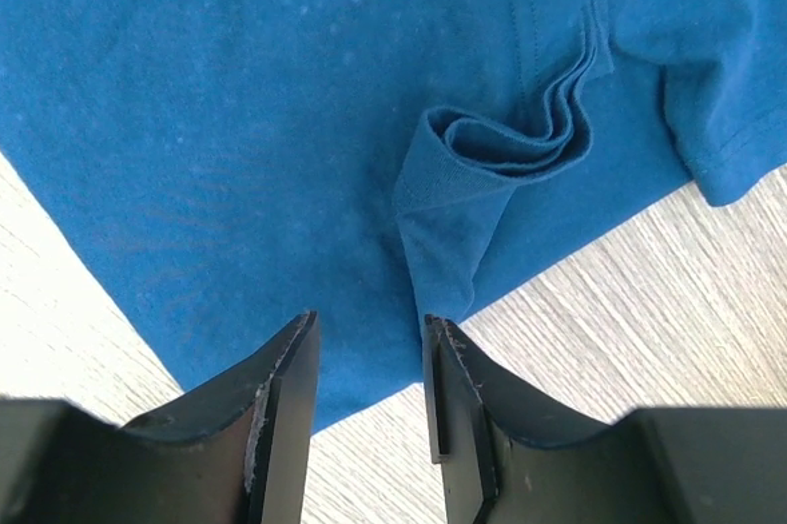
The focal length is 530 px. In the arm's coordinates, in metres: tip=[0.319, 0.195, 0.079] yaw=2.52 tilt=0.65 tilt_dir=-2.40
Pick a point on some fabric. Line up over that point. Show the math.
Fabric: pixel (370, 135)
Going straight down, the gripper lands at: (357, 290)
Gap right in the picture ~ 0.004 m
Gap up in the picture ~ 0.055 m
Picture right, in the arm's axes = (cos(yaw), sin(yaw)) = (cos(2.52), sin(2.52)) = (-0.813, 0.582)
Picture up, in the arm's axes = (-sin(yaw), cos(yaw)) = (-0.582, -0.813)
Move = gap right * picture right + gap up * picture up = 0.004 * (-0.813, 0.582) + 0.055 * (-0.582, -0.813) = (-0.035, -0.042) m
Goal = tip + move = (0.319, 0.195) + (-0.035, -0.042) = (0.284, 0.153) m
Length of the move = sqrt((-0.035)**2 + (-0.042)**2) = 0.055 m
Lined up already (within 0.02 m)? 0.055 >= 0.02, so no
